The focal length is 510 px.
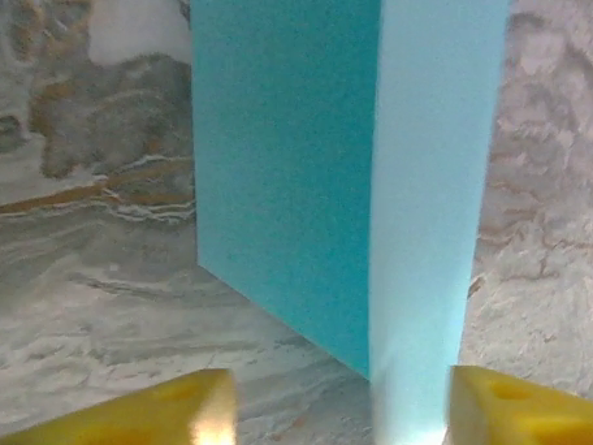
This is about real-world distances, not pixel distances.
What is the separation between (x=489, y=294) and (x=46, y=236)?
0.16 metres

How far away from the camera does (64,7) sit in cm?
9.1

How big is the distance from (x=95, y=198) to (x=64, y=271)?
1.7cm

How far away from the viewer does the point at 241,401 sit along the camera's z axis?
0.15 m

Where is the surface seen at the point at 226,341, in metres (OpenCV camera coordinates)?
(-0.018, 0.032, 0.140)

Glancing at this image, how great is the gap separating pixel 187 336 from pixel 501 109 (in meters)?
0.12

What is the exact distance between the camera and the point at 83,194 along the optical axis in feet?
0.35

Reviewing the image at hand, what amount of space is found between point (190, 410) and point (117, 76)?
64mm

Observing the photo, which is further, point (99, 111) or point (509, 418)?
point (99, 111)

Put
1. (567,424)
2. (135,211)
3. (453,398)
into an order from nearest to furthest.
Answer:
(567,424), (453,398), (135,211)

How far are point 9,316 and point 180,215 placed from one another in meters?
0.04

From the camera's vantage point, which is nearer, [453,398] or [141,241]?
[453,398]

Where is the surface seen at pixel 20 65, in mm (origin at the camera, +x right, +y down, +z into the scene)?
(-48, -28, 91)

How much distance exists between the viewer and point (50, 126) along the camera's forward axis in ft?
0.32

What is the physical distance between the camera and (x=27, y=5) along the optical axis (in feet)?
0.29

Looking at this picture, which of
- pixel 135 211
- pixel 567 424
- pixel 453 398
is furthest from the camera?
pixel 135 211

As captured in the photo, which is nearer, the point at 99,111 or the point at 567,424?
the point at 567,424

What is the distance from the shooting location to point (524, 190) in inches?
7.49

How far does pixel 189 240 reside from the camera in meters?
0.12

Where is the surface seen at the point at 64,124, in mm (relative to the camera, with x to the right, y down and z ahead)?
(-44, -19, 99)

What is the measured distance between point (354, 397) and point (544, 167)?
0.11 metres

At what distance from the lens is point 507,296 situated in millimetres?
212

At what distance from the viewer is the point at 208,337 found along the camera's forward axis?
0.446 feet
